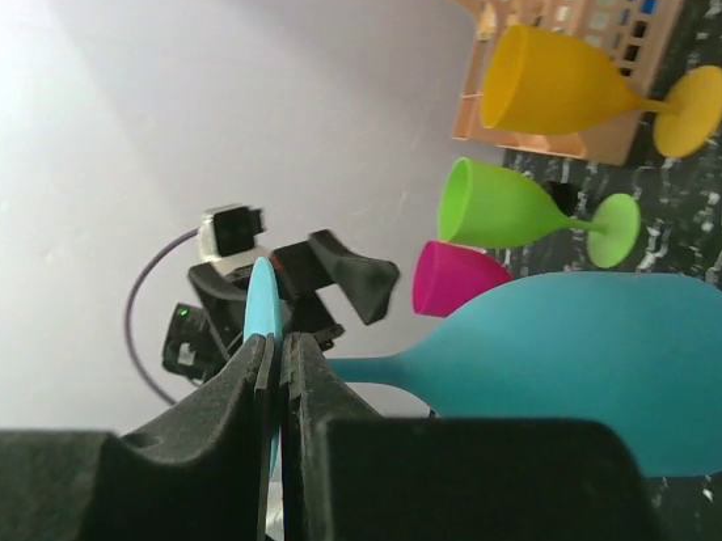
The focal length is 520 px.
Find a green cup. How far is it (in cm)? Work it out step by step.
Pixel: (493, 208)
Edge pixels: (442, 197), (637, 236)
Size in pixels = sqrt((637 - 442)^2 + (236 - 197)^2) = 199 px
Actual size ≈ 18.3 cm
Depth = focal length * actual size / size in pixels = 520 * 18.3 / 199 = 47.8 cm
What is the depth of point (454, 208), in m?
0.527
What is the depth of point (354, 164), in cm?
85.3
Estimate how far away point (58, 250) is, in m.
0.860
